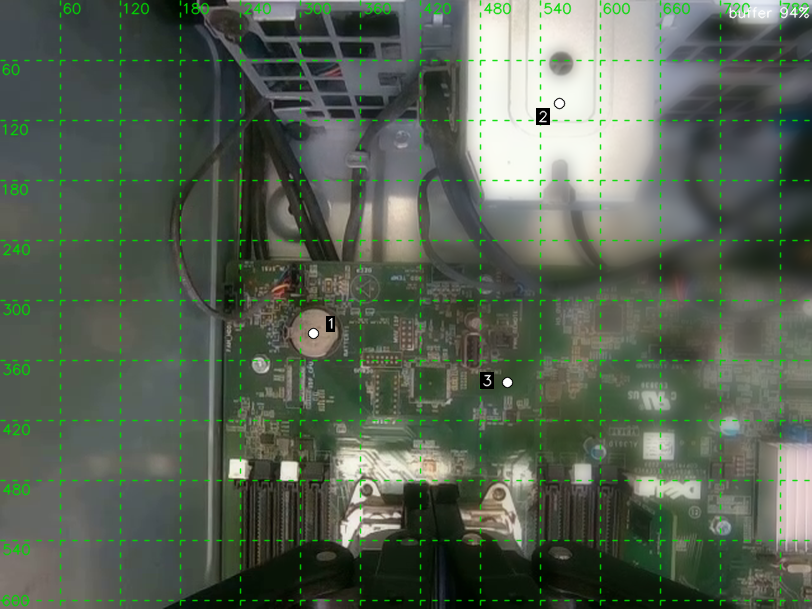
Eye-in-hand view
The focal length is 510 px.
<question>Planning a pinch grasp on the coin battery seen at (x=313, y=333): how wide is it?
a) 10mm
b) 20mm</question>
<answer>b)</answer>
